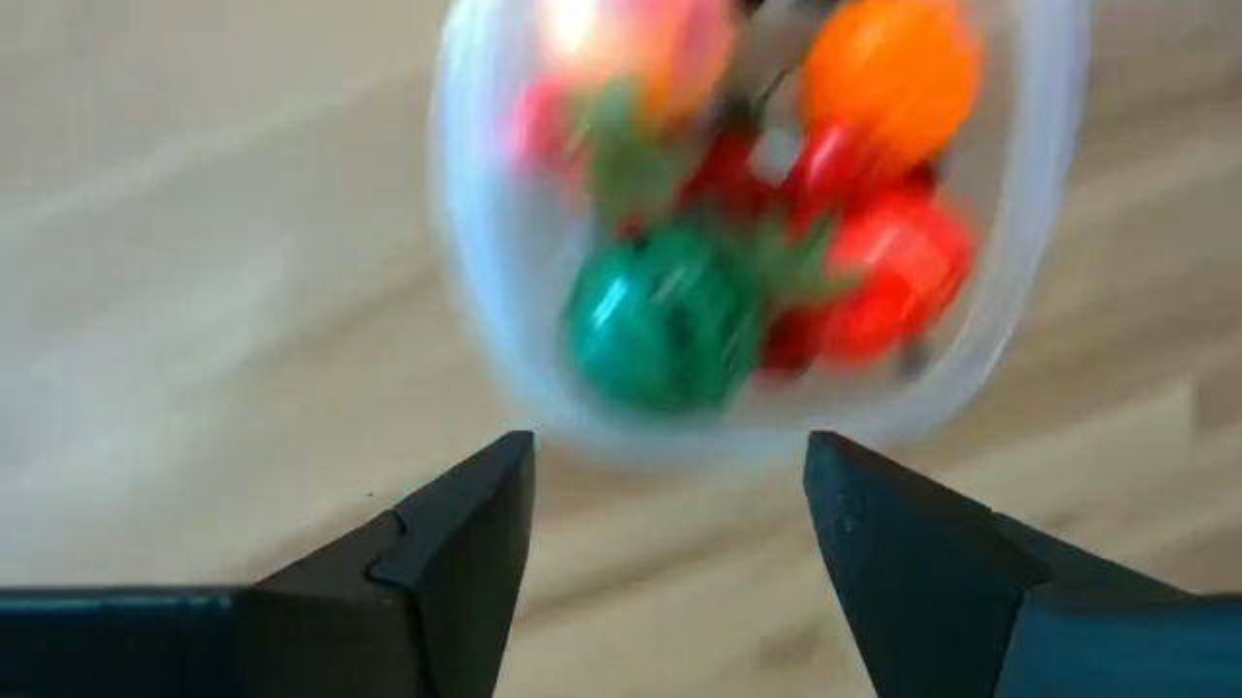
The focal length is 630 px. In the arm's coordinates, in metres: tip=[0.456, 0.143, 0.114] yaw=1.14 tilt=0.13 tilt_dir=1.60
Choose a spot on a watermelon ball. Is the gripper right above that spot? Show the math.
Watermelon ball: pixel (666, 297)
Going straight down, the gripper lands at: (642, 368)
Error right in the picture ≈ 0.006 m
Error up in the picture ≈ 0.018 m
Picture right, in the arm's axes = (cos(yaw), sin(yaw)) = (cos(1.14), sin(1.14)) = (0.418, 0.909)
Picture up, in the arm's axes = (-sin(yaw), cos(yaw)) = (-0.909, 0.418)
Move = error right · picture right + error up · picture up = 0.006 · (0.418, 0.909) + 0.018 · (-0.909, 0.418) = (-0.014, 0.013) m
New position = tip + move = (0.456, 0.143) + (-0.014, 0.013) = (0.442, 0.156) m
Distance to move = √((-0.014)² + 0.013²) = 0.019 m
Lined up (within 0.02 m)? 0.019 < 0.02, so yes
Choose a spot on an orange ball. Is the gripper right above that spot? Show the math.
Orange ball: pixel (895, 59)
Going straight down, the gripper lands at: (642, 368)
Error right in the picture ≈ 0.069 m
Error up in the picture ≈ 0.077 m
Picture right, in the arm's axes = (cos(yaw), sin(yaw)) = (cos(1.14), sin(1.14)) = (0.418, 0.909)
Picture up, in the arm's axes = (-sin(yaw), cos(yaw)) = (-0.909, 0.418)
Move = error right · picture right + error up · picture up = 0.069 · (0.418, 0.909) + 0.077 · (-0.909, 0.418) = (-0.041, 0.095) m
New position = tip + move = (0.456, 0.143) + (-0.041, 0.095) = (0.415, 0.238) m
Distance to move = √((-0.041)² + 0.095²) = 0.103 m
Lined up (within 0.02 m)? 0.103 ≥ 0.02, so no
